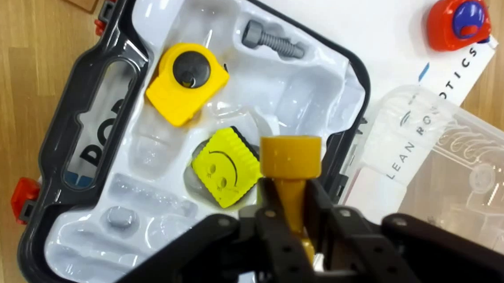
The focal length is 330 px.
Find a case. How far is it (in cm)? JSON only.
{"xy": [53, 146], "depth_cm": 24.7}
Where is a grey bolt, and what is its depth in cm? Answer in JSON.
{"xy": [273, 39], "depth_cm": 27.3}
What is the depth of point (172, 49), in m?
0.252
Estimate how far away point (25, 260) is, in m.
0.251
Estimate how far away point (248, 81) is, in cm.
29.9
